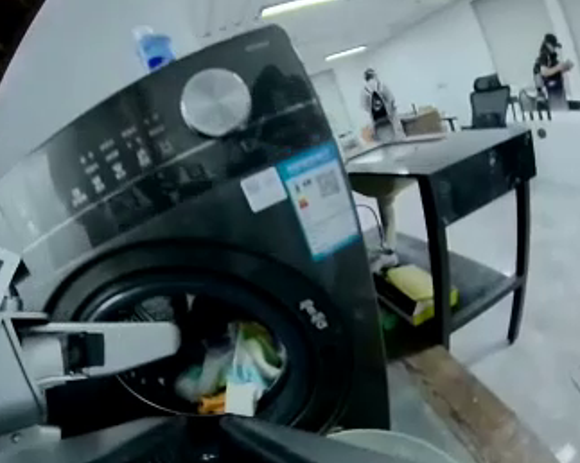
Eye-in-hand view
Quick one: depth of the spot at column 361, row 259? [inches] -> 12.0
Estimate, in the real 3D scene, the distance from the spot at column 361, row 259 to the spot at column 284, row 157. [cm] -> 13.7
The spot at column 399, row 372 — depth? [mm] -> 702
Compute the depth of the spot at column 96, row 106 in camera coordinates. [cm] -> 19.6
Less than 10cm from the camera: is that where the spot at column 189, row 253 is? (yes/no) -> No.
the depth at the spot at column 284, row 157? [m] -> 0.254
